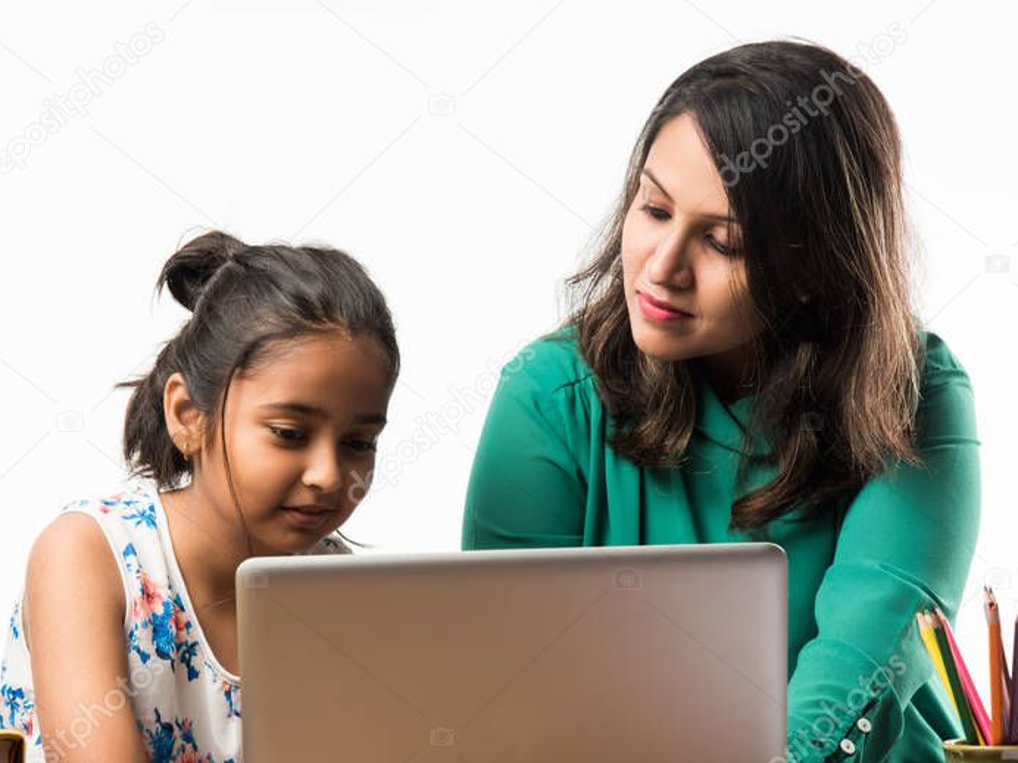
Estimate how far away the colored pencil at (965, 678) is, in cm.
272.6
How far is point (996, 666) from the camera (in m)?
2.711
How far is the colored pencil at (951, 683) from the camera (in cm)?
274.0
